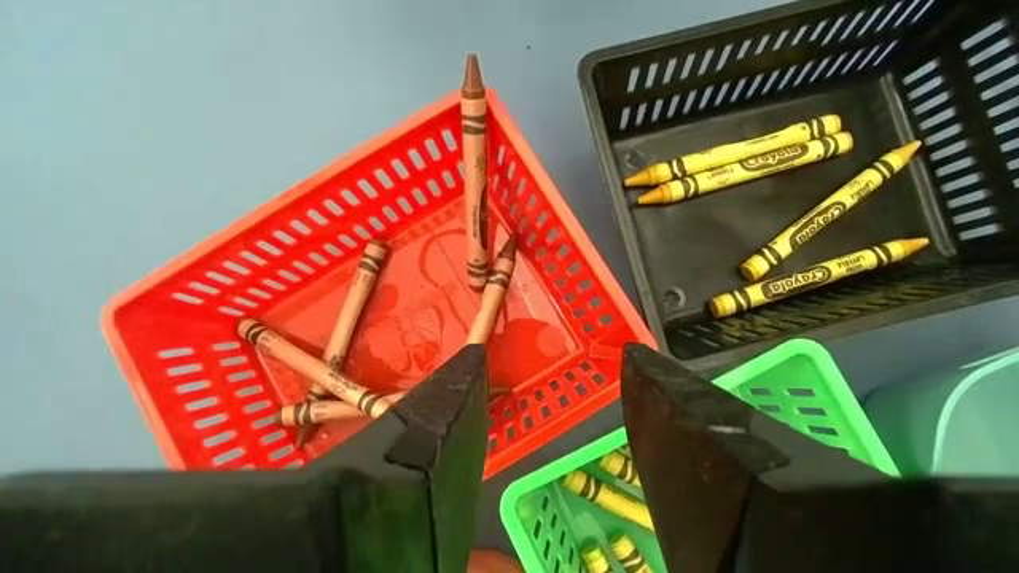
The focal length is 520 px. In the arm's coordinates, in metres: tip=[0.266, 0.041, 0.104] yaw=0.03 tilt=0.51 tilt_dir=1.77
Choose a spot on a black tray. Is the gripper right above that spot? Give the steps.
Black tray: at (940, 96)
Where the gripper would land: (554, 364)
Offset right in the picture ≈ 0.154 m
Offset up in the picture ≈ 0.105 m
Picture right, in the arm's axes = (cos(yaw), sin(yaw)) = (cos(0.03), sin(0.03)) = (1.000, 0.030)
Picture up, in the arm's axes = (-sin(yaw), cos(yaw)) = (-0.030, 1.000)
Move = offset right * picture right + offset up * picture up = 0.154 * (1.000, 0.030) + 0.105 * (-0.030, 1.000) = (0.151, 0.110) m
Target = tip + move = (0.266, 0.041) + (0.151, 0.110) = (0.417, 0.151) m
Distance to move = sqrt(0.151^2 + 0.110^2) = 0.187 m
Lined up (within 0.02 m)? 0.187 >= 0.02, so no
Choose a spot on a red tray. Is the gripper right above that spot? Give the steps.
Red tray: at (191, 343)
Where the gripper would land: (554, 364)
Offset right in the picture ≈ -0.135 m
Offset up in the picture ≈ 0.008 m
Picture right, in the arm's axes = (cos(yaw), sin(yaw)) = (cos(0.03), sin(0.03)) = (1.000, 0.030)
Picture up, in the arm's axes = (-sin(yaw), cos(yaw)) = (-0.030, 1.000)
Move = offset right * picture right + offset up * picture up = -0.135 * (1.000, 0.030) + 0.008 * (-0.030, 1.000) = (-0.135, 0.004) m
Target = tip + move = (0.266, 0.041) + (-0.135, 0.004) = (0.131, 0.045) m
Distance to move = sqrt((-0.135)^2 + 0.004^2) = 0.135 m
Lined up (within 0.02 m)? 0.135 >= 0.02, so no
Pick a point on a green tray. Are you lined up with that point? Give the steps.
Green tray: at (796, 398)
Where the gripper would land: (554, 364)
Offset right in the picture ≈ 0.083 m
Offset up in the picture ≈ -0.010 m
Picture right, in the arm's axes = (cos(yaw), sin(yaw)) = (cos(0.03), sin(0.03)) = (1.000, 0.030)
Picture up, in the arm's axes = (-sin(yaw), cos(yaw)) = (-0.030, 1.000)
Move = offset right * picture right + offset up * picture up = 0.083 * (1.000, 0.030) + (-0.010) * (-0.030, 1.000) = (0.083, -0.008) m
Target = tip + move = (0.266, 0.041) + (0.083, -0.008) = (0.349, 0.033) m
Distance to move = sqrt(0.083^2 + (-0.008)^2) = 0.083 m
Lined up (within 0.02 m)? 0.083 >= 0.02, so no
